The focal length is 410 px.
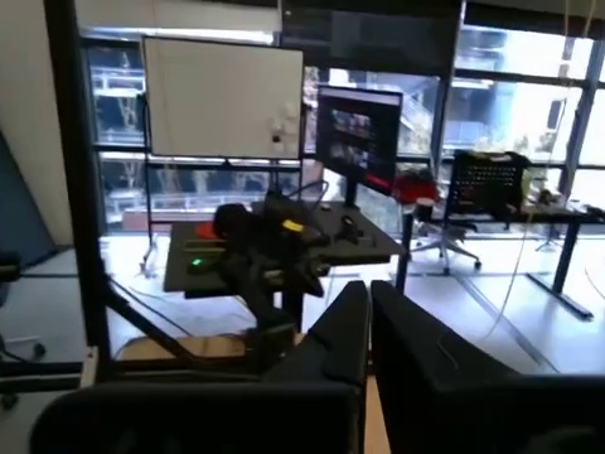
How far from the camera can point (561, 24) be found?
351.7 centimetres

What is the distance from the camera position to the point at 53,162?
10.851ft

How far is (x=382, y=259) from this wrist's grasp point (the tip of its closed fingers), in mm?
1297

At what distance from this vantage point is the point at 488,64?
3636 millimetres

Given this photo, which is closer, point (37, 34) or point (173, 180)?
point (37, 34)

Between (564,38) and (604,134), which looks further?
(604,134)

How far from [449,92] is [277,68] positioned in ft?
5.109

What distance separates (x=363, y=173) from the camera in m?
1.438

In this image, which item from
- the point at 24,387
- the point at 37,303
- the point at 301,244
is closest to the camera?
the point at 301,244

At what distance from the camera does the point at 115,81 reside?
3394 millimetres

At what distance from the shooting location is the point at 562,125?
4.016m

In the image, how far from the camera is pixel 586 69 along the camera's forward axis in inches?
150.08

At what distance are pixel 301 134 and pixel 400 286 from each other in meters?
1.434

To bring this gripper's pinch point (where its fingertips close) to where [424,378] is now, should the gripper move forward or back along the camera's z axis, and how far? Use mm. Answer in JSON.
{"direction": "back", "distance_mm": 48}

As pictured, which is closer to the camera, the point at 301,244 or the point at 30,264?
the point at 301,244

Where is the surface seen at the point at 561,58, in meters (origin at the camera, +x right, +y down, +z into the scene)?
(2.445, -1.589, 3.678)

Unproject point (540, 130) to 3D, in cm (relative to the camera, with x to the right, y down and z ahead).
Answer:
(236.0, -95.7, 389.4)

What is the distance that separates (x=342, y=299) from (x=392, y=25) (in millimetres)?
3684

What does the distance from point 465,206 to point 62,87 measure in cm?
231.5

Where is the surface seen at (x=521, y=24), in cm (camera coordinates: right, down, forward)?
(193.7, -179.2, 347.6)

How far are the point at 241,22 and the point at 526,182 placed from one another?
7.959 ft

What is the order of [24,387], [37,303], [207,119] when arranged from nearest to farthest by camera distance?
[24,387]
[37,303]
[207,119]

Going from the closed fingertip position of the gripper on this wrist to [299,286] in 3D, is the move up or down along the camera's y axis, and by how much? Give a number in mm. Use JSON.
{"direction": "down", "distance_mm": 98}

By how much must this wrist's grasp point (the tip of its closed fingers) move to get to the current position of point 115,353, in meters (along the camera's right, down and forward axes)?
(-0.443, 0.270, 0.850)

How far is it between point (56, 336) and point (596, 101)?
520.7 cm

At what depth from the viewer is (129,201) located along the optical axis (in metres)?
3.743

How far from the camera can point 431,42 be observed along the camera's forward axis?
3.361 meters
